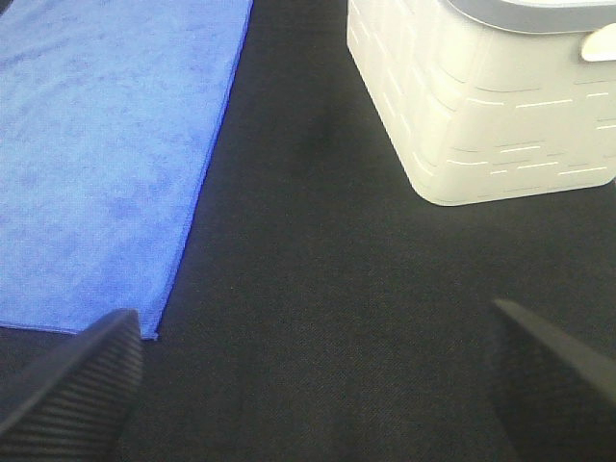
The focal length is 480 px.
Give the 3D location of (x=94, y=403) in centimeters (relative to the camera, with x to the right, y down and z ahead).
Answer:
(-4.2, 3.7, 9.5)

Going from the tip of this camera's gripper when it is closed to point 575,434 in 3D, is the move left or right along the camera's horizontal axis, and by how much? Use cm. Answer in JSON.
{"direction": "right", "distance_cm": 4.6}

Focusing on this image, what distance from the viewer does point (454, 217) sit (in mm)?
457

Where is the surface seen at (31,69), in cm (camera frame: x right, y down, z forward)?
(-32.6, -17.1, 57.4)

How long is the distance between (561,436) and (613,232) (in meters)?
0.432

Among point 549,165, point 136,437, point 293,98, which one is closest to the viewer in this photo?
point 136,437

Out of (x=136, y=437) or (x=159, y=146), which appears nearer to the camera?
(x=136, y=437)

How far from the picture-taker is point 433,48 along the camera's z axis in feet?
1.178

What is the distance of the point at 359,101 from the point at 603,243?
0.289 meters

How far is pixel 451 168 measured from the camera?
41.0 centimetres

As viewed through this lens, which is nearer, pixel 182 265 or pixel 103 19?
pixel 182 265

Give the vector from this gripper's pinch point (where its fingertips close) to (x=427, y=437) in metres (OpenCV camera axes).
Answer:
(0.081, 0.121, 0.211)

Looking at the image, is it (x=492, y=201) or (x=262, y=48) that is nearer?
(x=492, y=201)

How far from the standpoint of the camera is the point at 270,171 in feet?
1.603

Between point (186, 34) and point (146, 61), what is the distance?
0.076 m

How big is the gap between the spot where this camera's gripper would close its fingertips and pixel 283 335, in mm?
263

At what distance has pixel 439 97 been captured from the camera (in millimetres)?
369

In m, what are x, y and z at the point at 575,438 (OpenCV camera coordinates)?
(0.046, 0.039, 0.084)

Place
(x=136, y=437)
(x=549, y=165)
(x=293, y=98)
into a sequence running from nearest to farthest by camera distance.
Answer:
(x=136, y=437) < (x=549, y=165) < (x=293, y=98)

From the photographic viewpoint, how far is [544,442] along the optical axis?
95 millimetres

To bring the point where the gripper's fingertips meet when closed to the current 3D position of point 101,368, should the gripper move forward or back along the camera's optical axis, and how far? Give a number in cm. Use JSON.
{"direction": "back", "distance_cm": 2.3}

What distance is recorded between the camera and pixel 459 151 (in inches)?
15.41

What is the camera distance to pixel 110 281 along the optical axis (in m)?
0.398

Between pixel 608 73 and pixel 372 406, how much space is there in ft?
0.940

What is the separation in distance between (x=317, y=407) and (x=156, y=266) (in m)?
0.177

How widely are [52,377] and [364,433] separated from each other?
0.942 feet

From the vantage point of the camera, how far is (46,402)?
0.079 metres
